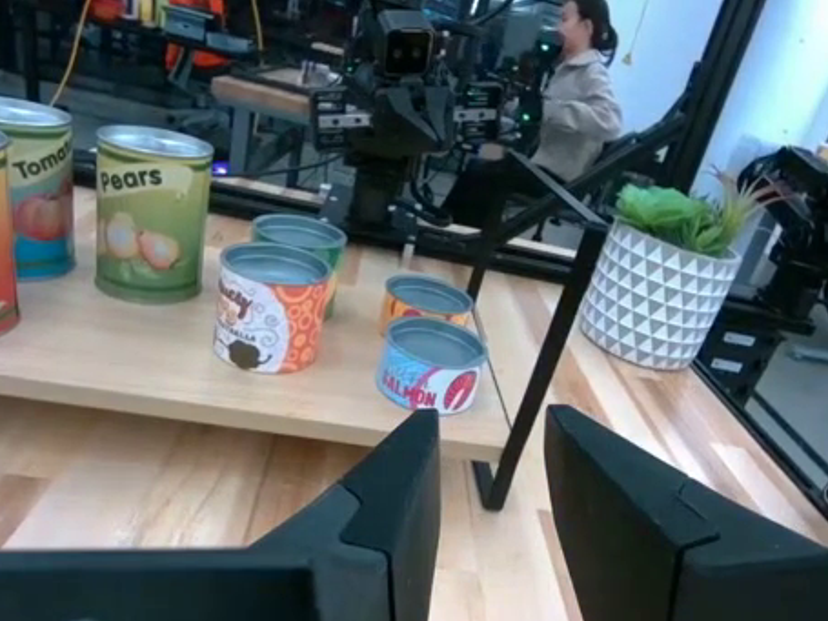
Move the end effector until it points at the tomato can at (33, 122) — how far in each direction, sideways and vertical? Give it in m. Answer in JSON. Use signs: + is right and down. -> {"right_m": -0.25, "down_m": -0.05}
